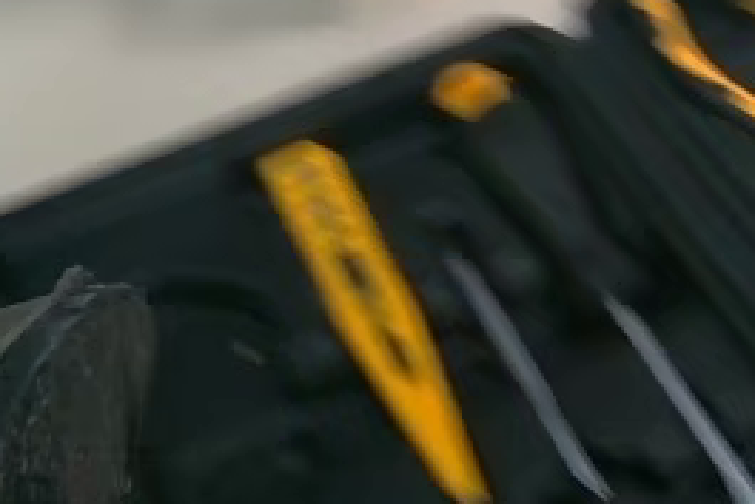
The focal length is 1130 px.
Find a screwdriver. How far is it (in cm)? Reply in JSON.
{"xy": [508, 149], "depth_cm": 28.8}
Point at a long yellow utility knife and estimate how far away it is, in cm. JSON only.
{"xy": [363, 291], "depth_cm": 26.9}
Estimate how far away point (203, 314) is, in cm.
27.6
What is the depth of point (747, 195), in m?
0.272
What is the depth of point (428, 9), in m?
0.364
